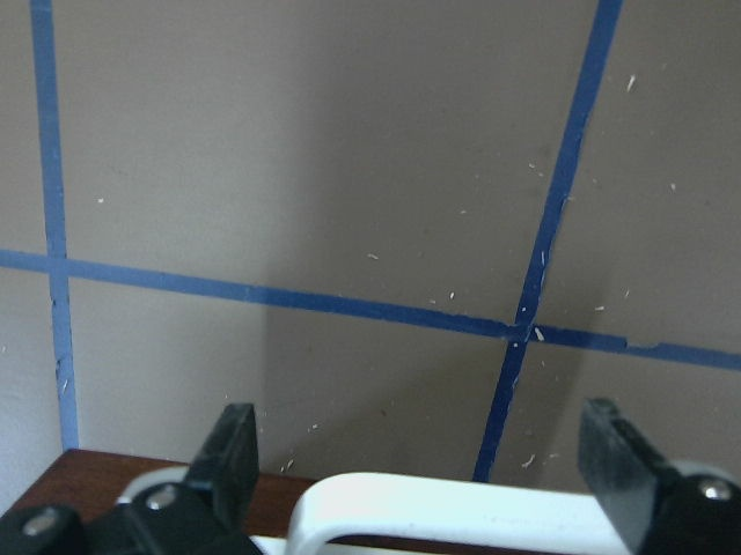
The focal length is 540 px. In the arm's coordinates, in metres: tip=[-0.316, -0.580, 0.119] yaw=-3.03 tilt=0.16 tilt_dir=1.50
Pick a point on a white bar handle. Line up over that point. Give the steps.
White bar handle: at (462, 504)
Spot straight below the gripper: (414, 269)
Error right in the image ≈ 0.012 m
Error up in the image ≈ -0.026 m
Image right, in the arm's axes = (cos(yaw), sin(yaw)) = (cos(-3.03), sin(-3.03)) = (-0.994, -0.111)
Image up, in the arm's axes = (-sin(yaw), cos(yaw)) = (0.111, -0.994)
Move = error right × image right + error up × image up = 0.012 × (-0.994, -0.111) + (-0.026) × (0.111, -0.994) = (-0.015, 0.025) m
Target = tip + move = (-0.316, -0.580) + (-0.015, 0.025) = (-0.331, -0.555) m
Length of the move = √((-0.015)² + 0.025²) = 0.029 m
Already lined up (within 0.02 m)? 0.029 ≥ 0.02, so no
